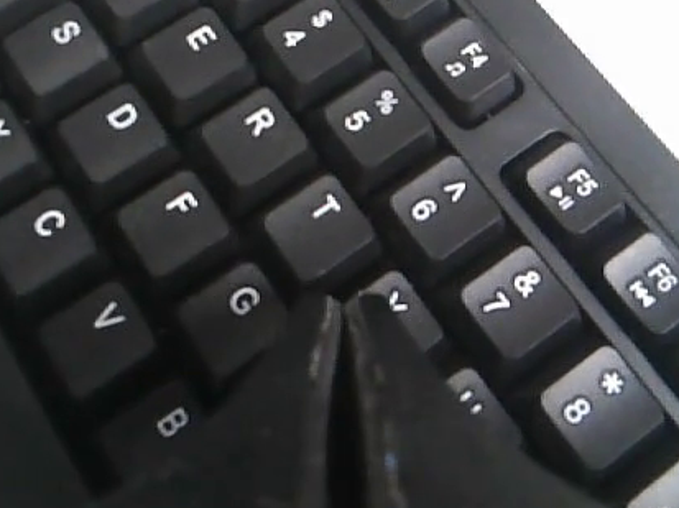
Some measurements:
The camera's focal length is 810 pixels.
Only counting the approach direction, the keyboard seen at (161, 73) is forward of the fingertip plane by 36 mm.
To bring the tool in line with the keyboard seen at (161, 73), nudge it left.
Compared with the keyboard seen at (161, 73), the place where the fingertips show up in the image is lower.
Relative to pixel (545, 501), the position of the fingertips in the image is higher.
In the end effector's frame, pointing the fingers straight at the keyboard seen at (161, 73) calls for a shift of 30 mm left and 40 mm up.
